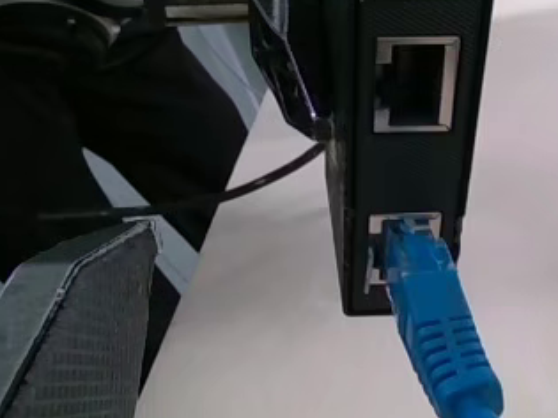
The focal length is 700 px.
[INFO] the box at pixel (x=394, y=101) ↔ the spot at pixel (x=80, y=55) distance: 24.6 cm
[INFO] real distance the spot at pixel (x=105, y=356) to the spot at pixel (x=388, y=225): 5.9 cm
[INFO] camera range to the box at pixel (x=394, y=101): 11.1 cm
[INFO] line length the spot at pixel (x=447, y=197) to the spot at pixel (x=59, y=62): 25.5 cm
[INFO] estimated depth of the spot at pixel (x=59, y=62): 33.0 cm
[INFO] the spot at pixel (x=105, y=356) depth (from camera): 8.1 cm
